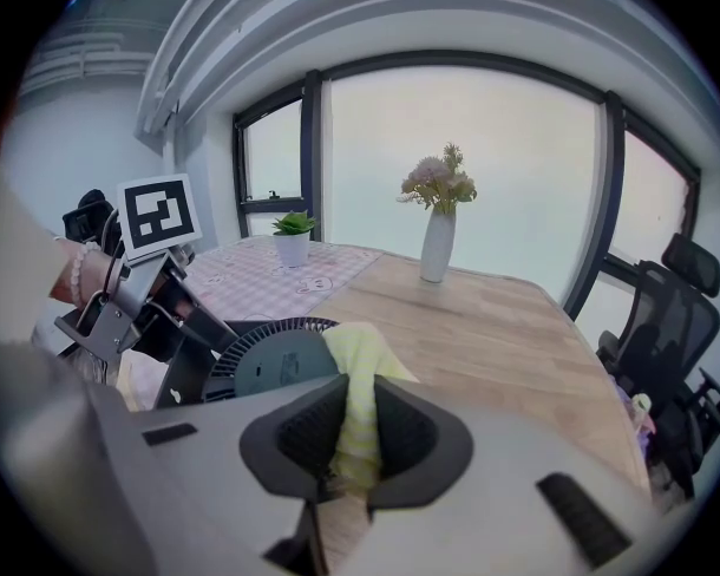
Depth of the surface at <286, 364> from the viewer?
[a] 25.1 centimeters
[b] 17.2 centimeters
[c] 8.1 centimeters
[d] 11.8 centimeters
d
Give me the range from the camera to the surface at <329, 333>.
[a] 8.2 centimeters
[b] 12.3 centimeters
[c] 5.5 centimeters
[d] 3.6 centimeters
b
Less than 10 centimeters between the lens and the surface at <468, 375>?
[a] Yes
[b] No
b
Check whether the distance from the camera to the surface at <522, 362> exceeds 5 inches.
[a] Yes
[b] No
a
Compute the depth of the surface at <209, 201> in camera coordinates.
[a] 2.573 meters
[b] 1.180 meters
b
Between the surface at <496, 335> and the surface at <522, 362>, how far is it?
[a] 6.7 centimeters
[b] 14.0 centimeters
a
